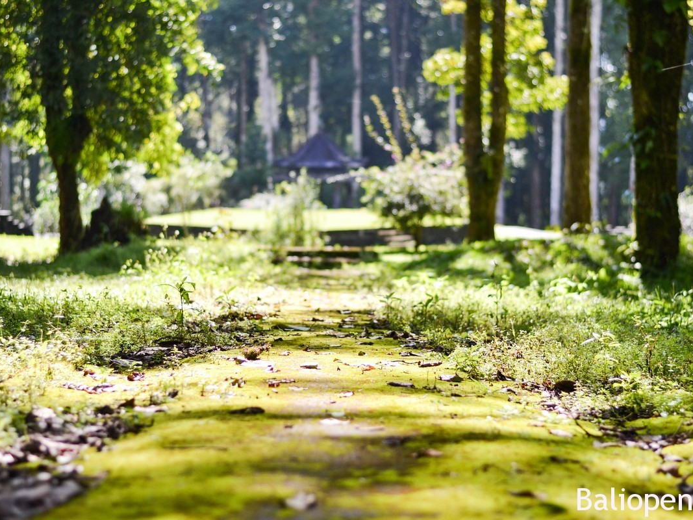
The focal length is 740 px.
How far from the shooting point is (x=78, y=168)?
17101mm

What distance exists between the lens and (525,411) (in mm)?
3784

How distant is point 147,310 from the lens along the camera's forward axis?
611cm

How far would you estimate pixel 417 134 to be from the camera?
49413mm

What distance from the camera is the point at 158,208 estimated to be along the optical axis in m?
30.6

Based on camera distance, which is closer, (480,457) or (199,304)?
(480,457)

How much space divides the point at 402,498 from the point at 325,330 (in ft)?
13.1

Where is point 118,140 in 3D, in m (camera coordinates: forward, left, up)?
(14.31, 4.43, 2.33)

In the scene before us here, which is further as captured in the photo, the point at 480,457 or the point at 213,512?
the point at 480,457

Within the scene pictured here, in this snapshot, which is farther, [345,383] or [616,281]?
[616,281]

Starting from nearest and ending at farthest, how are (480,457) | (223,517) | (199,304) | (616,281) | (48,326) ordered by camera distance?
(223,517) < (480,457) < (48,326) < (199,304) < (616,281)

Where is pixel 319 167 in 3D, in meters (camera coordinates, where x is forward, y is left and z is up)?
(40.75, 1.47, 5.11)

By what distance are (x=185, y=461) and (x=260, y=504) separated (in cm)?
53

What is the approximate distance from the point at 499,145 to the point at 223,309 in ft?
33.1

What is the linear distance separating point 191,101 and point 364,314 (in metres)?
11.2

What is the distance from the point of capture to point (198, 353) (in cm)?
506

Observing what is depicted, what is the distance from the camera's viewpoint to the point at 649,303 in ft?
22.5

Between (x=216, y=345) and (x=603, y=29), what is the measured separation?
46745 millimetres

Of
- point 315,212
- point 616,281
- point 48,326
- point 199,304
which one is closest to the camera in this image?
point 48,326

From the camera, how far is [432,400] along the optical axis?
390 centimetres

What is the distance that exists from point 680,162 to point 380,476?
164 feet

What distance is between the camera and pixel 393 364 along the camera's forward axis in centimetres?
488

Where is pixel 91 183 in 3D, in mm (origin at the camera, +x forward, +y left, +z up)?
(17445, 6025, 1806)
